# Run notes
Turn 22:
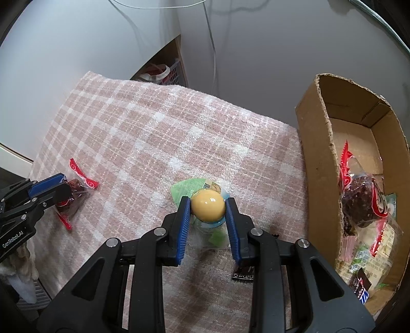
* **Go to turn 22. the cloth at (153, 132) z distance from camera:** 6.3 inches
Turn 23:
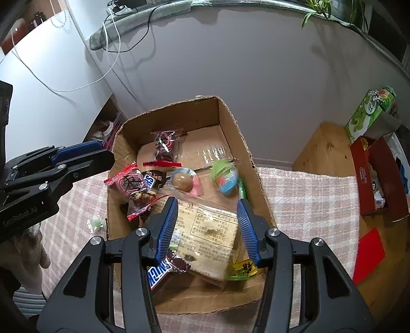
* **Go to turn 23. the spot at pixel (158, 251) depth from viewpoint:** 2.6 inches
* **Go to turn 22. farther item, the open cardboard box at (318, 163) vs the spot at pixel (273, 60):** The spot at pixel (273, 60)
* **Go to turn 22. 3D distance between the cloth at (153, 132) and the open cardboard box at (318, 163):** 6.2 inches
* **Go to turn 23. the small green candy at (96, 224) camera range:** 8.0 inches
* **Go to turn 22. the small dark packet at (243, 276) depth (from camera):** 4.3 inches
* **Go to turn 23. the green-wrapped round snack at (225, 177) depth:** 7.8 inches
